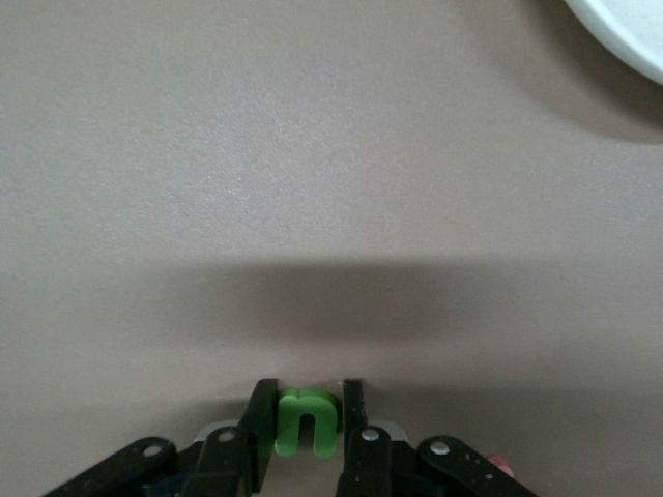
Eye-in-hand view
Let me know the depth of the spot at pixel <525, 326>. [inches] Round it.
6 in.
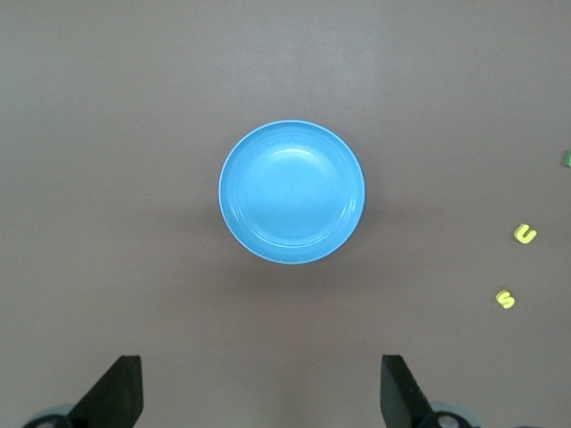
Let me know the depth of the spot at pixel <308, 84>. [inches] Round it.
21 in.
